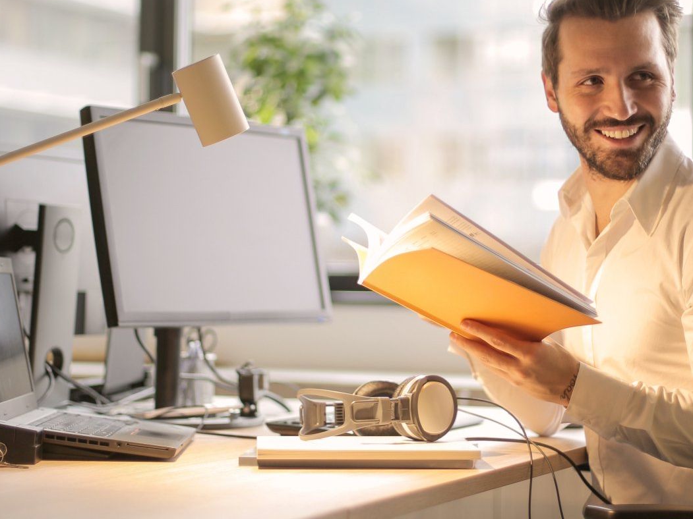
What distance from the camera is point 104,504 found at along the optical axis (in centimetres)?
105

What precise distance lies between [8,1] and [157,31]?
27.8 inches

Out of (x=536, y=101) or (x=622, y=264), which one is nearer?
(x=622, y=264)

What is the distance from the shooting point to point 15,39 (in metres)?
3.55

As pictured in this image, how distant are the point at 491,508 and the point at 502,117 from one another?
1.13m

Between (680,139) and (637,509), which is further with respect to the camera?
(680,139)

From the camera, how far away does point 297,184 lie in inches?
75.8

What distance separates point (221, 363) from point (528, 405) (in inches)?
58.4

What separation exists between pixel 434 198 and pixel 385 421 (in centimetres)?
33

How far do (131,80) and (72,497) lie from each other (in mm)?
2404

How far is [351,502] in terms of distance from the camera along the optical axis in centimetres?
104

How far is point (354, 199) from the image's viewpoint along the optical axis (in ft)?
9.75

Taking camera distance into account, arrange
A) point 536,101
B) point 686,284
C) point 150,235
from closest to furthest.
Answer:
point 686,284 < point 150,235 < point 536,101

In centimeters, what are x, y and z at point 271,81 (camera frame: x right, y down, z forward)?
(-22, -54, 297)

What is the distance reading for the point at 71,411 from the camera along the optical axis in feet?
5.37

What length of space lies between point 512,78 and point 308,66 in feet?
2.02

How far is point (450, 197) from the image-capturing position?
9.29ft

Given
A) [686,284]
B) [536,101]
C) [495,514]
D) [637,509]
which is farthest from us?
[536,101]

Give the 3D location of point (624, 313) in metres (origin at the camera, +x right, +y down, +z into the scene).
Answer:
(0.44, 0.09, 1.51)

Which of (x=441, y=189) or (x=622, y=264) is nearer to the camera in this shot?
(x=622, y=264)

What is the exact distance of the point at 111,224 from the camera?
1645 millimetres

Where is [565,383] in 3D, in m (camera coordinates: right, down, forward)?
(0.30, 0.17, 1.31)

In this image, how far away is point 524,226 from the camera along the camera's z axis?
8.98ft
